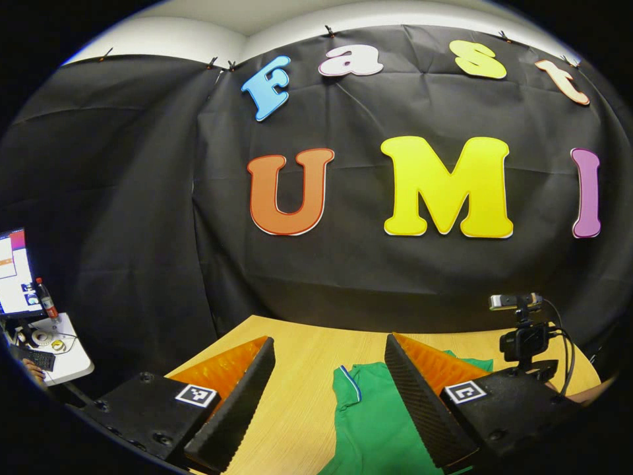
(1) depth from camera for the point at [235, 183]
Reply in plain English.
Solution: From the lens, the point at [235, 183] is about 63.0 cm away.
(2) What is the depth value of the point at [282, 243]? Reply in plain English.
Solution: The image puts the point at [282, 243] at a depth of 58.7 cm.
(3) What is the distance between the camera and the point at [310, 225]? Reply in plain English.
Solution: The range from the camera to the point at [310, 225] is 55.6 cm.
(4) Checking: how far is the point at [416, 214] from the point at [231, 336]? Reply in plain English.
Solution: The point at [416, 214] and the point at [231, 336] sit about 61.0 cm from each other.
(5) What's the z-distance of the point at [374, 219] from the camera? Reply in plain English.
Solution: Looking through the camera, the point at [374, 219] is about 49.5 cm away.
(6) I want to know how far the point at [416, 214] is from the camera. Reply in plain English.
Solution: The z-distance from the camera to the point at [416, 214] is 45.1 cm.
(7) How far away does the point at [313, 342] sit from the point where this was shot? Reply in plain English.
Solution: The point at [313, 342] sits 49.2 cm from the camera.
